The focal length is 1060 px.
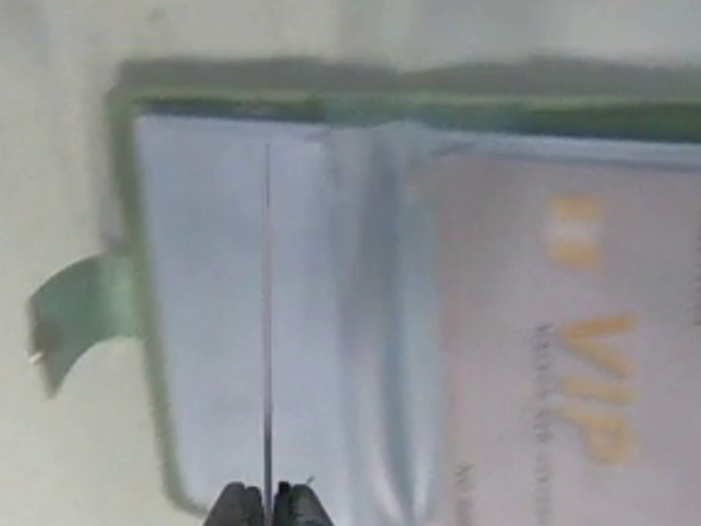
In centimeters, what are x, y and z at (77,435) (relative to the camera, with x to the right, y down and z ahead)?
(-7.6, 4.8, 28.6)

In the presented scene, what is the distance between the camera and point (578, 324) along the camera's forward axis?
0.598 ft

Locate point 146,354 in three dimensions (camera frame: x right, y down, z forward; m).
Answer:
(-0.050, 0.023, 0.256)

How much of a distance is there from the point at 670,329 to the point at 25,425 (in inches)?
7.78

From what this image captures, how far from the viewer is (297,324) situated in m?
0.222

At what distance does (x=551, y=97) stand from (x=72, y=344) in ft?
0.498

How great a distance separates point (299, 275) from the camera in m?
0.217

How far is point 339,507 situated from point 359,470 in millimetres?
13

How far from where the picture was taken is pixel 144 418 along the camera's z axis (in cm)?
26.5

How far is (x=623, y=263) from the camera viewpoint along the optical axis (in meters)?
0.174

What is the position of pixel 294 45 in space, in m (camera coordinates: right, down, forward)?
(-0.011, -0.040, 0.202)

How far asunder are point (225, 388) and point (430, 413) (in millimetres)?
56

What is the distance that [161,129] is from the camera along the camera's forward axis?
0.229 meters

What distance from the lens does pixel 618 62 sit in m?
0.167

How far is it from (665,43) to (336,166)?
65 millimetres

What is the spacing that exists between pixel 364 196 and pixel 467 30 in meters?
0.037

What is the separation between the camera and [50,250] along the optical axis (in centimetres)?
26.8

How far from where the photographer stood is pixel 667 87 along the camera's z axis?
0.163 m
